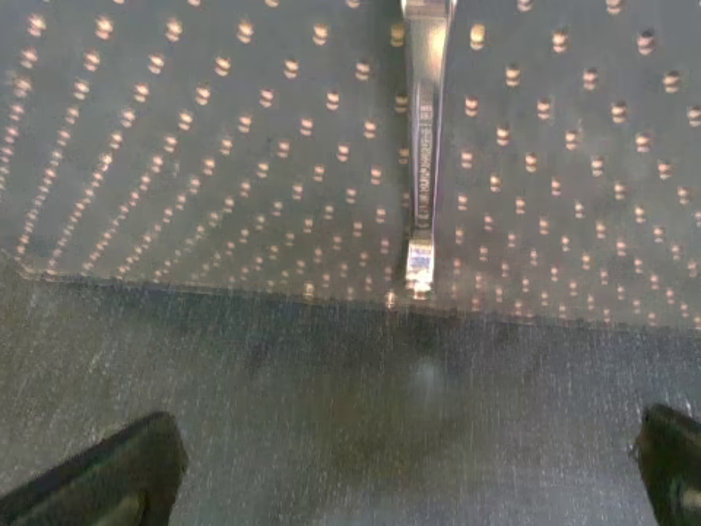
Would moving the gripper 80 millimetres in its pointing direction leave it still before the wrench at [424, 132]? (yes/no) yes
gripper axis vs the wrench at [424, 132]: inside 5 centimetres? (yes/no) yes
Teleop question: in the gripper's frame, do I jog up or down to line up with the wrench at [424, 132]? up
